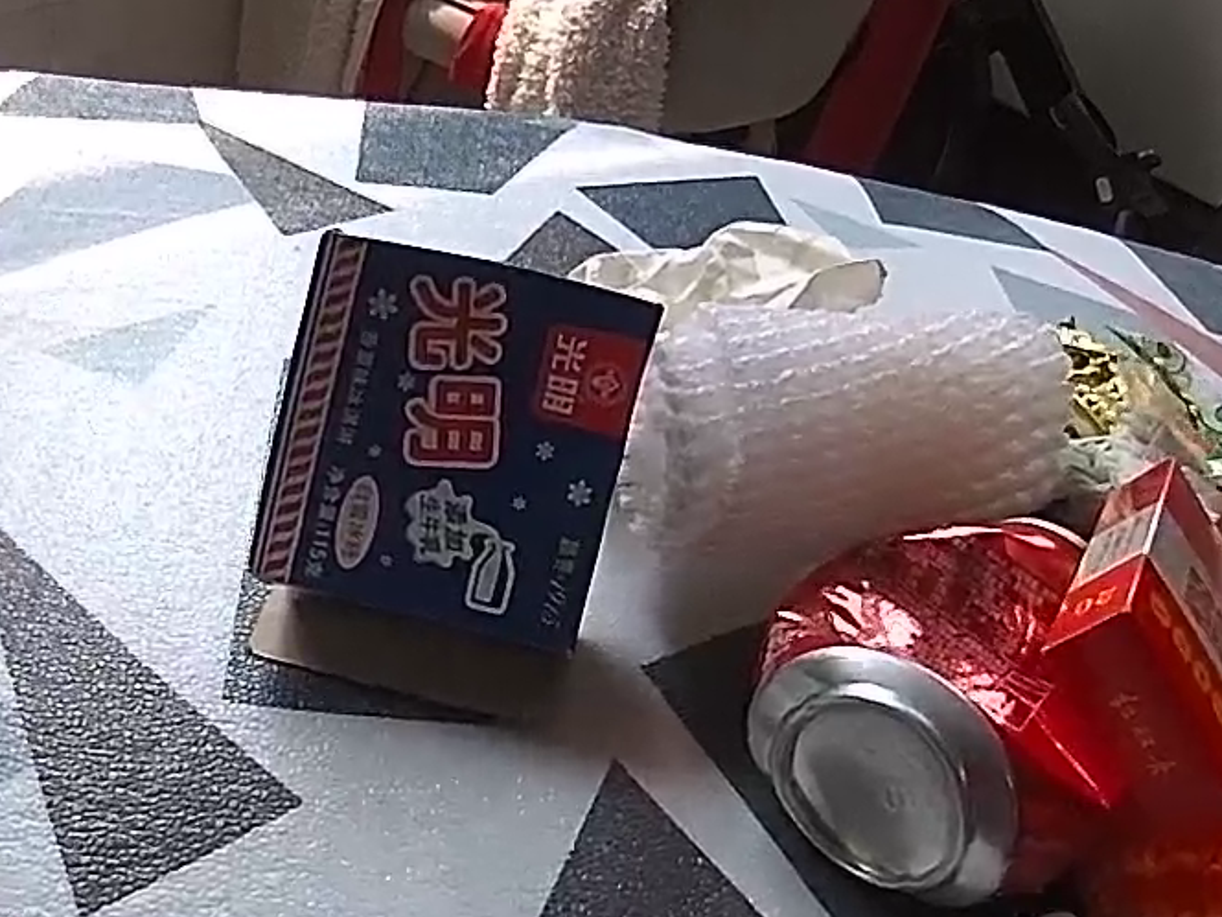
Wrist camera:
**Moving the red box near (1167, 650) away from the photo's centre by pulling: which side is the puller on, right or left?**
right

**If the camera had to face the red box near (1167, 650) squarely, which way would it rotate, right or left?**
right

